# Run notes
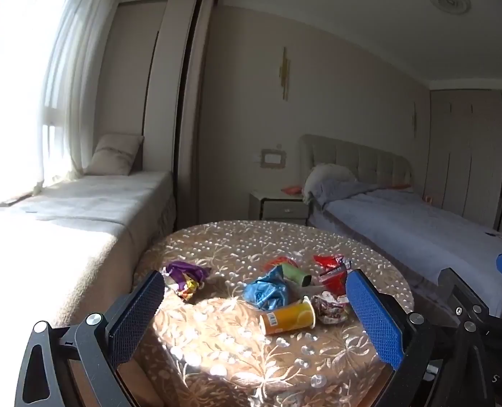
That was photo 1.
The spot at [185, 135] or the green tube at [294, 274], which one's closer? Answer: the green tube at [294, 274]
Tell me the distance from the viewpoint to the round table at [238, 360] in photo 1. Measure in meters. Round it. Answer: roughly 0.27 metres
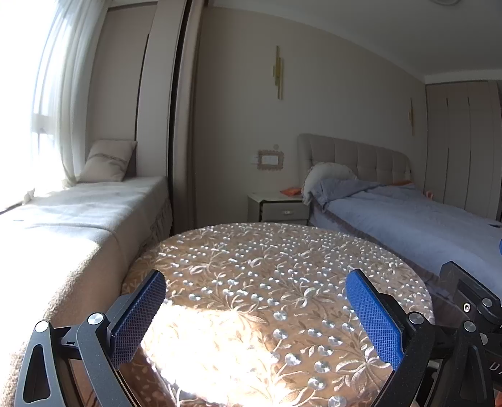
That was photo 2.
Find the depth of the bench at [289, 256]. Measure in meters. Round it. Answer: roughly 0.59 metres
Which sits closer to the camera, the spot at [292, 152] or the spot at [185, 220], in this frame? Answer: the spot at [185, 220]
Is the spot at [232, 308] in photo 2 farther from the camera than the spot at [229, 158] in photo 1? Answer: no
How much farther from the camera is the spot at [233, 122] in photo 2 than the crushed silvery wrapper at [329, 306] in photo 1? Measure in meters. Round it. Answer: 1.63 metres
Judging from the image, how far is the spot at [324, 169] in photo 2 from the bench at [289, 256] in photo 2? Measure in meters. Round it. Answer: roughly 1.56 metres
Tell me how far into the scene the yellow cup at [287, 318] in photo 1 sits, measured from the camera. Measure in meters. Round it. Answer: roughly 0.33 metres
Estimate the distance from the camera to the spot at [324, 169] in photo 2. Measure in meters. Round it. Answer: roughly 1.96 metres
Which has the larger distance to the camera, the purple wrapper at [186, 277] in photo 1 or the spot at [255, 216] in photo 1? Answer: the spot at [255, 216] in photo 1
